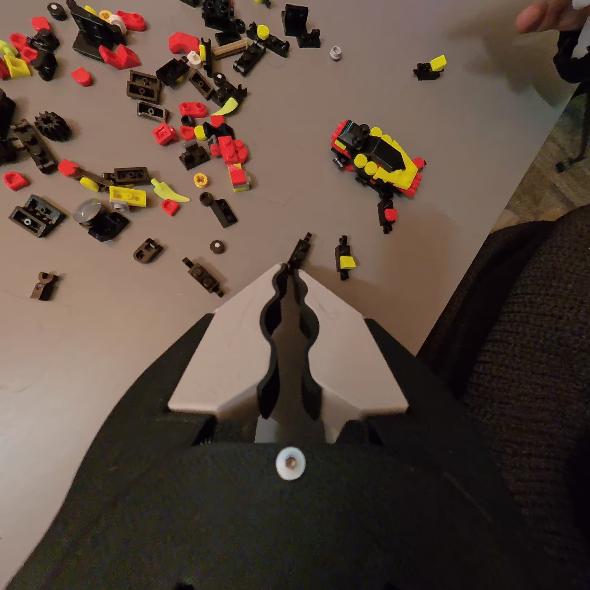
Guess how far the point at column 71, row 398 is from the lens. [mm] Roughly 121 millimeters from the viewpoint.
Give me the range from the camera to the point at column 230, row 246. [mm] About 149 millimeters from the camera.
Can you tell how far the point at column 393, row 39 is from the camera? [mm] It's roughly 198 millimeters from the lens.
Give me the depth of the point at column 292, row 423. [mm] The point at column 292, row 423 sits about 144 millimeters away.
